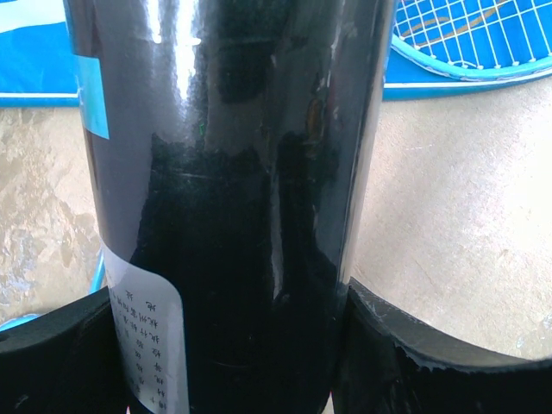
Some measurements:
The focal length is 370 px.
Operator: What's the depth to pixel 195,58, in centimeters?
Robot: 6.2 centimeters
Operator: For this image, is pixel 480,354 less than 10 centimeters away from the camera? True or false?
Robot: true
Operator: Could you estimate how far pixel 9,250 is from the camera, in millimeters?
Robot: 306 millimeters
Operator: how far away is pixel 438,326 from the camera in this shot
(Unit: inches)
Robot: 9.8 inches
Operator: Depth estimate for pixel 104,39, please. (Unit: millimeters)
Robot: 66 millimeters
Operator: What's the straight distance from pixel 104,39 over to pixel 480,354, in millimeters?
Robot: 92 millimeters
